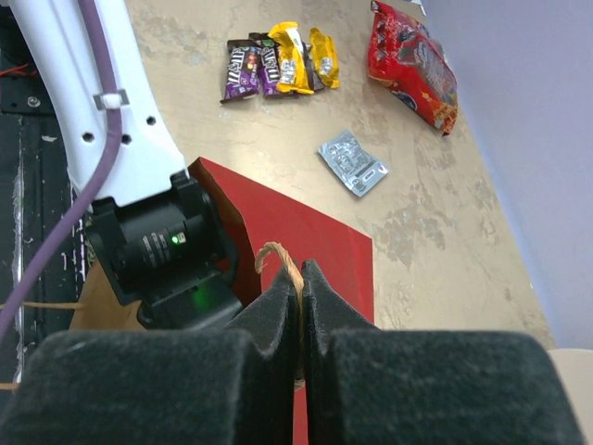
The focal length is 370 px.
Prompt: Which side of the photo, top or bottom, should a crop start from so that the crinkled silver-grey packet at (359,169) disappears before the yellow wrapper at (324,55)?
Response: Bottom.

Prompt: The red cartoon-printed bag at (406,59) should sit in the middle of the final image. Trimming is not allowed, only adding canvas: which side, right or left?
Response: Right.

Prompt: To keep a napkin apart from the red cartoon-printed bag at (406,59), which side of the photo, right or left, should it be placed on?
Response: Left.

